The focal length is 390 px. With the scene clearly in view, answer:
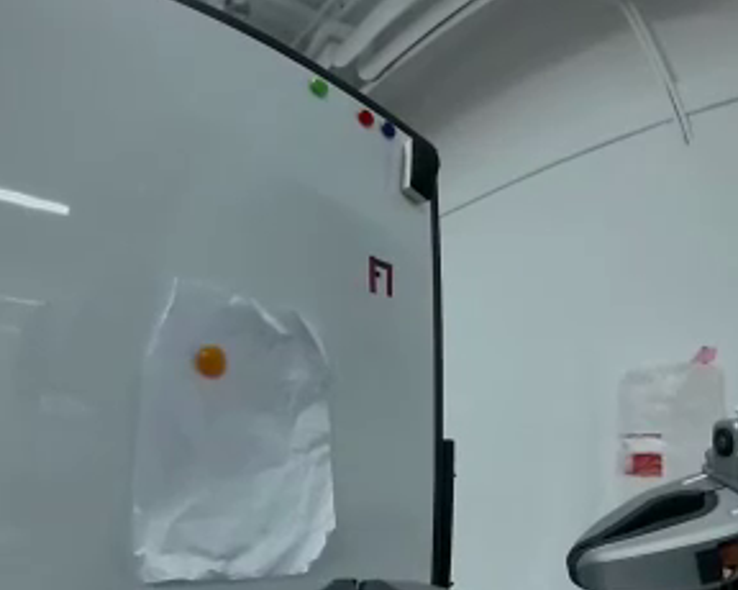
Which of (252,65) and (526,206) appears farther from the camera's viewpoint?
(526,206)

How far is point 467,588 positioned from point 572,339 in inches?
40.03

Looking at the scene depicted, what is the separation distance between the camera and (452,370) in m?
1.608

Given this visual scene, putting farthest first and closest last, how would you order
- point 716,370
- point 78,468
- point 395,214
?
point 716,370 > point 395,214 > point 78,468

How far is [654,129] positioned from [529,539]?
1.507m

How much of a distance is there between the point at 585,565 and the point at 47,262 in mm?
468

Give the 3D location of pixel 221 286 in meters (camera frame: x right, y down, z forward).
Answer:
(-0.162, -0.014, 0.417)

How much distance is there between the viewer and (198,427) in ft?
1.157

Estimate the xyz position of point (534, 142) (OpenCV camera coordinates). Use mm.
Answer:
(707, -683, 1639)

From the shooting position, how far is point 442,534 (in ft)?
1.843

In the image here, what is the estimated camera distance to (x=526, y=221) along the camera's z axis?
5.091 ft

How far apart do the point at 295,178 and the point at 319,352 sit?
24.4 centimetres

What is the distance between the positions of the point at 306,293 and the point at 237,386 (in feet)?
0.507

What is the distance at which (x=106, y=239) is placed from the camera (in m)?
0.343

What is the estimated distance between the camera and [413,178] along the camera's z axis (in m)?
0.691

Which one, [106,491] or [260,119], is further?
[260,119]

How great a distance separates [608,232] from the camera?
1261 millimetres

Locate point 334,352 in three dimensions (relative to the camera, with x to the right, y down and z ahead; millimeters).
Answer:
(-46, 75, 505)

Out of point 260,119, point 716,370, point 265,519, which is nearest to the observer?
point 265,519

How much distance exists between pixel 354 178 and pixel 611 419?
3.412ft

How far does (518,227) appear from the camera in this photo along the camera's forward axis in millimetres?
1575

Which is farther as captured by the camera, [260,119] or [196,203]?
[260,119]

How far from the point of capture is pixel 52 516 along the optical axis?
0.237m
